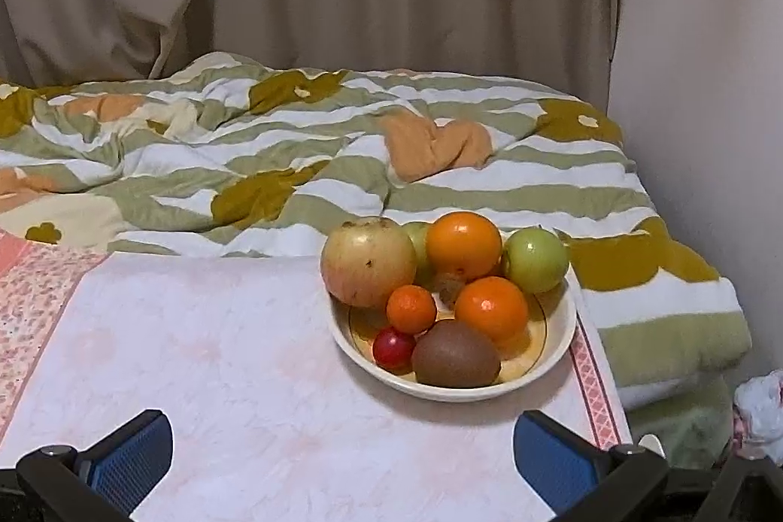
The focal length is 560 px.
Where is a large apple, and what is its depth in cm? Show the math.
Pixel: (367, 263)
Edge pixels: (321, 261), (417, 268)
Size in the image = sqrt((417 - 321)^2 + (268 - 261)^2) = 96 px
True size: about 7.2 cm
Distance from the camera = focal length * true size / size in the image = 560 * 7.2 / 96 = 42.0 cm
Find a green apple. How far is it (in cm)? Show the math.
Pixel: (536, 259)
Edge pixels: (535, 227), (535, 295)
Size in the image = 295 - 227 = 68 px
True size: about 5.3 cm
Distance from the camera = focal length * true size / size in the image = 560 * 5.3 / 68 = 43.6 cm
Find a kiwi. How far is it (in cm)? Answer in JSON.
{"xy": [456, 353], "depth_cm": 37.6}
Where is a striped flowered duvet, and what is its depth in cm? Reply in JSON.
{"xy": [256, 160], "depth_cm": 103.7}
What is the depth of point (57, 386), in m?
0.420
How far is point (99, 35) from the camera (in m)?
1.335
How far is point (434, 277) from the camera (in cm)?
46.5
